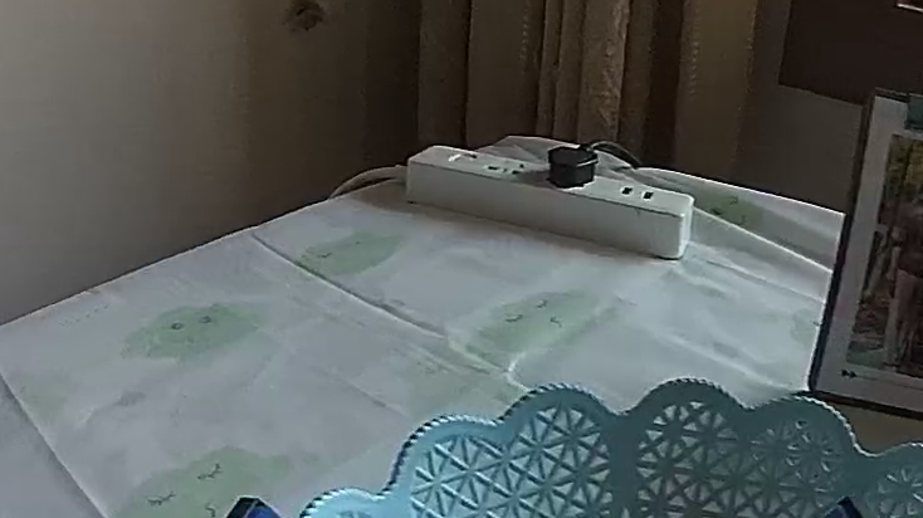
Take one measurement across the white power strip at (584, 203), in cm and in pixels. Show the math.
True size ≈ 19.0 cm
Opposite edges: (406, 165), (689, 226)
Size in the image = sqrt((689 - 406)^2 + (226 - 165)^2) = 289 px
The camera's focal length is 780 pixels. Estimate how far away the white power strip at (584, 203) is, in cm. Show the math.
Distance from the camera = focal length * true size / size in the image = 780 * 19.0 / 289 = 51.3 cm
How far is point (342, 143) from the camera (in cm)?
83.5
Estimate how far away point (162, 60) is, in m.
0.628
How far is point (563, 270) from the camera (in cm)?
43.6
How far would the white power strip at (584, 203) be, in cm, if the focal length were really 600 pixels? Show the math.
Distance from the camera = focal length * true size / size in the image = 600 * 19.0 / 289 = 39.4 cm
